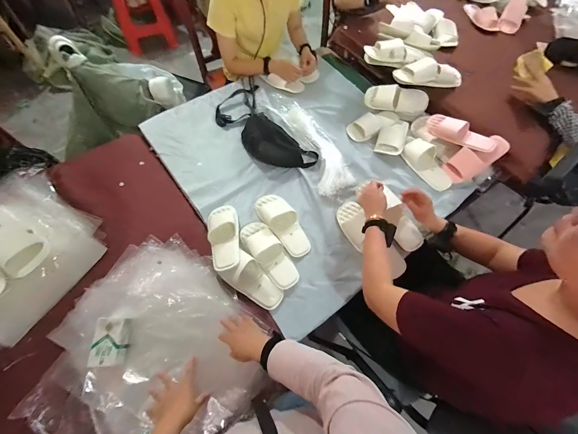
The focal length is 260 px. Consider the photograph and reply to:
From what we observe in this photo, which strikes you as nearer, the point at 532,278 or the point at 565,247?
the point at 565,247

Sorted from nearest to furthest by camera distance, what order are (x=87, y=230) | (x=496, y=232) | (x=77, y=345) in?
(x=77, y=345), (x=87, y=230), (x=496, y=232)

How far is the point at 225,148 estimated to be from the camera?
0.941 meters

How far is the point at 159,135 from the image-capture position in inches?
36.83

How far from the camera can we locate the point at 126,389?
60.0 centimetres

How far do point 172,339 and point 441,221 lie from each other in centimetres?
79.3

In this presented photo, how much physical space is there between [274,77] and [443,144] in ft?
2.312

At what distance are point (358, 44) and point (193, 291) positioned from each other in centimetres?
109.4

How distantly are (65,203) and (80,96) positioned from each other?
692mm

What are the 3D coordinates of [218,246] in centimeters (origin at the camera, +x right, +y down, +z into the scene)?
(-20.4, 8.5, 76.0)

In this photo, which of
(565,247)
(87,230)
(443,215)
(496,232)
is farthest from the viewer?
(496,232)

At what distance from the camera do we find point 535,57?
2.966 feet

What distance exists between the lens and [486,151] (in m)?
0.875

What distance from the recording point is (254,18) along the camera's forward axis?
3.393 feet

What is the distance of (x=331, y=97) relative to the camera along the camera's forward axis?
42.40 inches

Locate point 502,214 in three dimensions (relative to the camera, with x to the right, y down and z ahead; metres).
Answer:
(1.335, -0.016, 1.635)

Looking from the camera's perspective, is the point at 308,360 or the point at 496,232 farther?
the point at 496,232

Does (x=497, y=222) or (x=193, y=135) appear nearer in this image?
(x=193, y=135)

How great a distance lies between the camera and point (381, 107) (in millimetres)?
1019

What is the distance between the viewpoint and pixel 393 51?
0.981 m

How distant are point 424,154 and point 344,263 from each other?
48.3 cm

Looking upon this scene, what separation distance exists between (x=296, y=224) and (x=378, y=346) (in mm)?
487

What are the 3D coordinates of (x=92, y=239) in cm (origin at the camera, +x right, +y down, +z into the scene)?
(-57.0, 6.5, 76.0)
